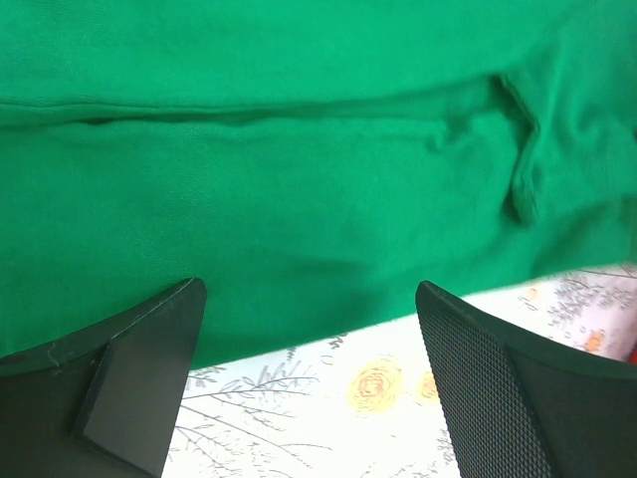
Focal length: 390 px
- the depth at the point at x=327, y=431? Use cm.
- 20.0 cm.
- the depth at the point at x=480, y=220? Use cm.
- 19.5 cm.
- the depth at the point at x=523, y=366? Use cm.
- 7.4 cm.
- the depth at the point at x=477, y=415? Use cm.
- 9.5 cm.
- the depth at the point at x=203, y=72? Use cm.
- 12.7 cm.
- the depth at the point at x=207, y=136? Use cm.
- 13.4 cm.
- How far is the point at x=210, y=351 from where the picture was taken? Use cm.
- 15.7 cm.
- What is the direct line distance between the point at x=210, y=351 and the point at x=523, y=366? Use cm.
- 11.7 cm.
